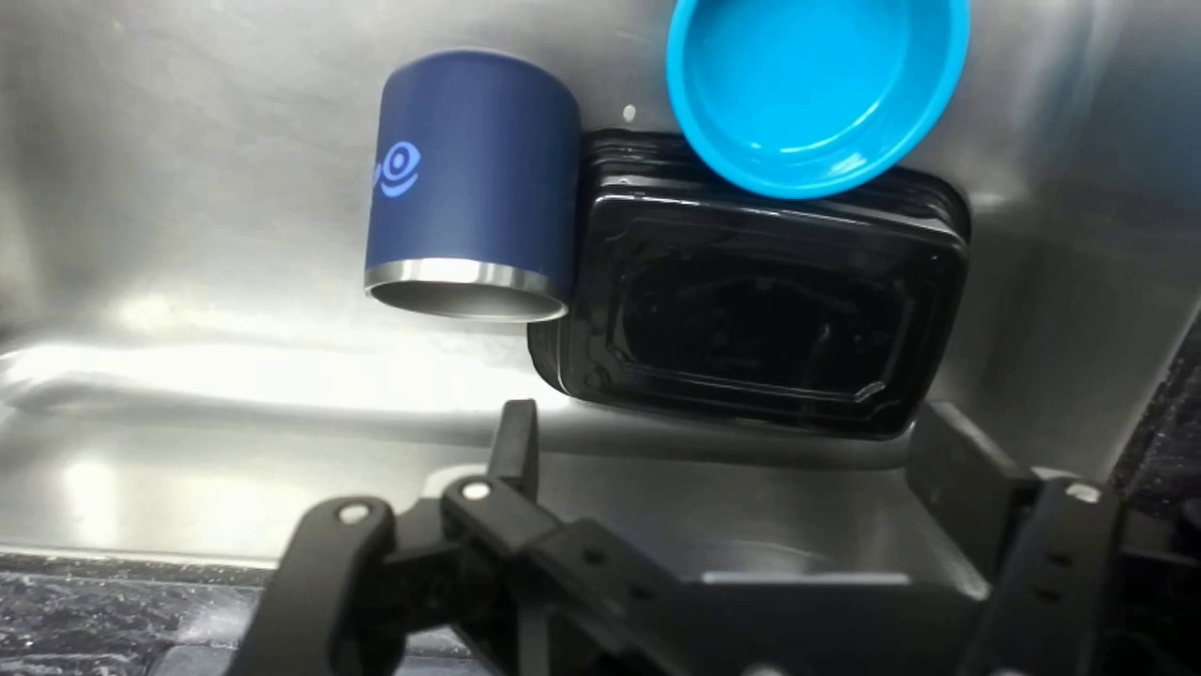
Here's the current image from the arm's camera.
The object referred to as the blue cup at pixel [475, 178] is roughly 121 millimetres long.
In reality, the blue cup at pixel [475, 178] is 82 millimetres wide.
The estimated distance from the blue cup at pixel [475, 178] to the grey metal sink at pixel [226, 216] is 173 millimetres.
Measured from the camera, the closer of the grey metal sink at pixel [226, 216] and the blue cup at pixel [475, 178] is the blue cup.
